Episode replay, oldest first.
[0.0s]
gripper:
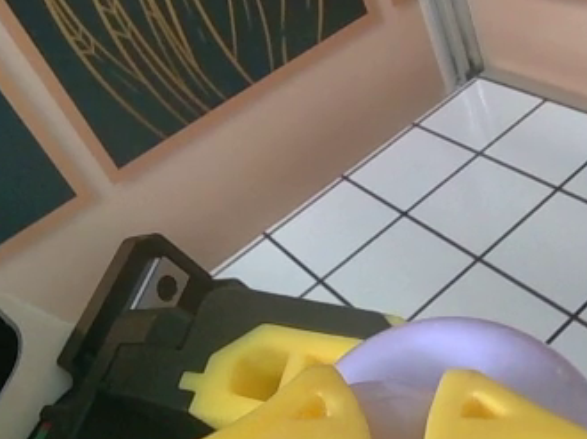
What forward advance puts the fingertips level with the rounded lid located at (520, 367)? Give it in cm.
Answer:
approximately 0.8 cm
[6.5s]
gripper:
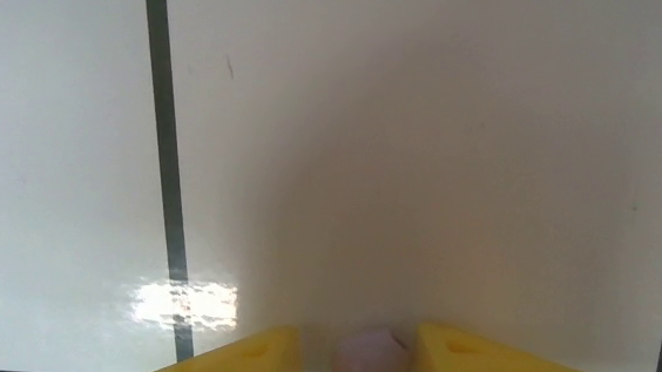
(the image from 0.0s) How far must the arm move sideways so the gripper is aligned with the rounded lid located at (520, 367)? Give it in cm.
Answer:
right 1.7 cm
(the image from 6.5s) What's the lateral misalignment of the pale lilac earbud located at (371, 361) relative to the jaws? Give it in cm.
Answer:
right 0.3 cm
